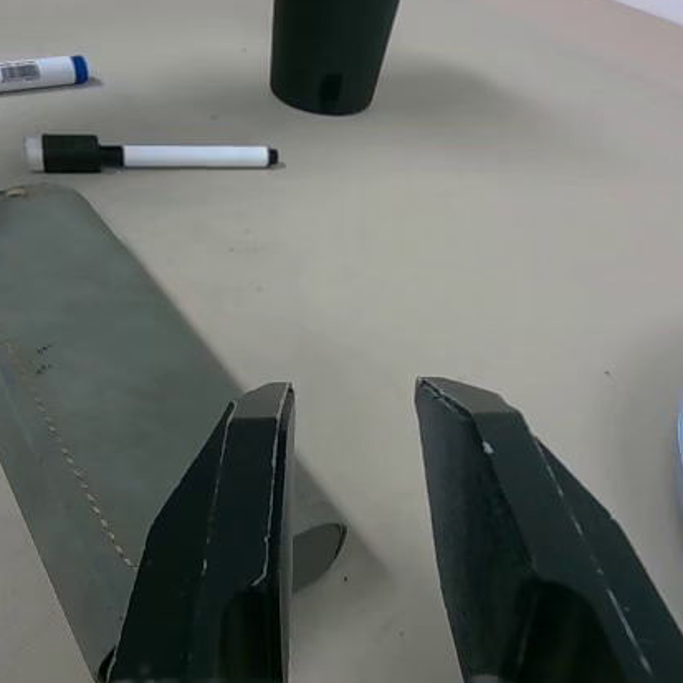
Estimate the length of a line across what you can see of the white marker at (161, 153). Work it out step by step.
Actual size ~ 10.4 cm
Opposite edges: (27, 153), (277, 153)
Size in pixels = 277 - 27 = 250 px
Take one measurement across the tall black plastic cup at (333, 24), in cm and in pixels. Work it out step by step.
Actual size ~ 5.9 cm
Opposite edges: (273, 21), (390, 27)
Size in pixels = sqrt((390 - 273)**2 + (27 - 21)**2) = 117 px
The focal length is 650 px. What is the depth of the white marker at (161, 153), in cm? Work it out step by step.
Depth = focal length * actual size / size in pixels = 650 * 10.4 / 250 = 27.0 cm
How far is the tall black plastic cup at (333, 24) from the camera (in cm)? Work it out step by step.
Depth = focal length * actual size / size in pixels = 650 * 5.9 / 117 = 32.8 cm
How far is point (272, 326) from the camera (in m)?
0.211
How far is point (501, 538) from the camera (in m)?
0.066
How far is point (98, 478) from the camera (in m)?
0.130
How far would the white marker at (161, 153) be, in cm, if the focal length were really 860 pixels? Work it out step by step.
Depth = focal length * actual size / size in pixels = 860 * 10.4 / 250 = 35.8 cm
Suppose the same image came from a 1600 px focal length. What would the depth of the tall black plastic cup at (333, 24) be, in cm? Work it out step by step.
Depth = focal length * actual size / size in pixels = 1600 * 5.9 / 117 = 80.7 cm
